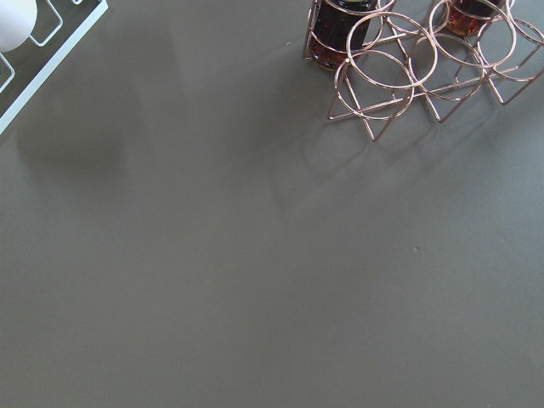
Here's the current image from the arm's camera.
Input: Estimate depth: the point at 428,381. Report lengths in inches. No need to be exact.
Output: 16 in
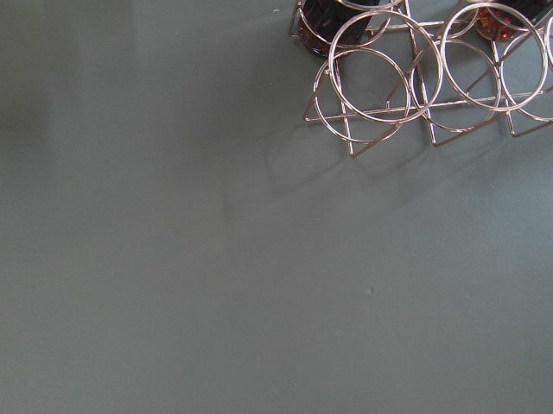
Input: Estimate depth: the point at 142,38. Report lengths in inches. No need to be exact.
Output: 16 in
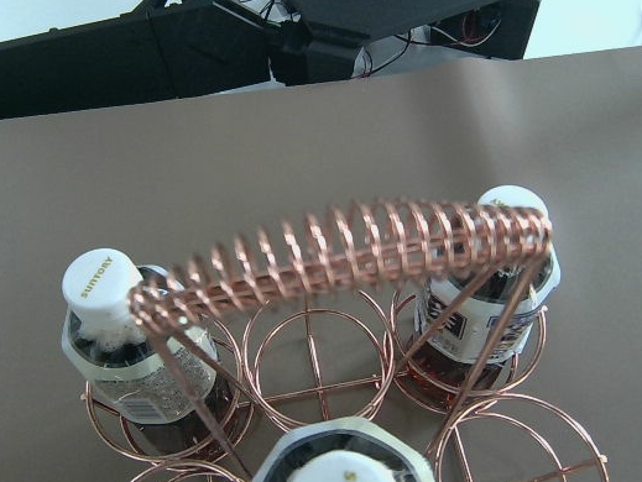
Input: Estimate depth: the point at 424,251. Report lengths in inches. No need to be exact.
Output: 6 in
